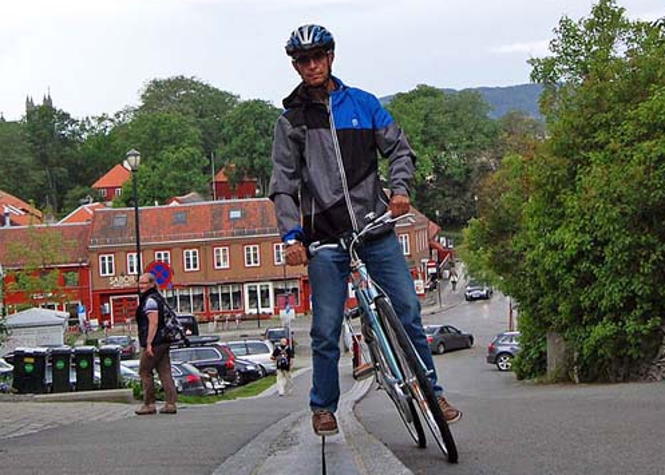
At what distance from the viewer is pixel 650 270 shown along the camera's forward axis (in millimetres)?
17576

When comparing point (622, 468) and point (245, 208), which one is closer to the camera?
point (622, 468)

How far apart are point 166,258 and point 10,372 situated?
5541cm

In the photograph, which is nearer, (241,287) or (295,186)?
(295,186)

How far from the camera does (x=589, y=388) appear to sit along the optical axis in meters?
15.8

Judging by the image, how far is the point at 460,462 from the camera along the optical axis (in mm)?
5816

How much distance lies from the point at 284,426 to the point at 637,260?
10552mm

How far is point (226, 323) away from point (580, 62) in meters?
53.4

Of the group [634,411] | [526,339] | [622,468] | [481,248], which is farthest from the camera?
[481,248]

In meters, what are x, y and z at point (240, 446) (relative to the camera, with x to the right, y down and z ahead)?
(-0.65, 1.48, 7.65)

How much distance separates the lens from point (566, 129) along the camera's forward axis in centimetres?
2033

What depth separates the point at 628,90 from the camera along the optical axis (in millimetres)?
19877

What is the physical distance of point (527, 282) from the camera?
2136 cm

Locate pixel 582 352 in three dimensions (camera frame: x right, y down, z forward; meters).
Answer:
(4.37, 2.01, 18.71)

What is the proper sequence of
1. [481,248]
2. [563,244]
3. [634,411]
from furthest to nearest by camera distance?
[481,248], [563,244], [634,411]

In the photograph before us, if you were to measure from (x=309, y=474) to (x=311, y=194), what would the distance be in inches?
62.1

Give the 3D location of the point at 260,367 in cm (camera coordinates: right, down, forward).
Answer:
(-255, 458, 3803)

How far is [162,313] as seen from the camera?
42.7 feet

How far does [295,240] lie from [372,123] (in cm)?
82

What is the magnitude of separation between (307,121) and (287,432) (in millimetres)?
2883

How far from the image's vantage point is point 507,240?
108 feet

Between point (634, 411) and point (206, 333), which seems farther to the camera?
point (206, 333)

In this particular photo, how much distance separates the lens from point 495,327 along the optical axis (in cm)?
6285
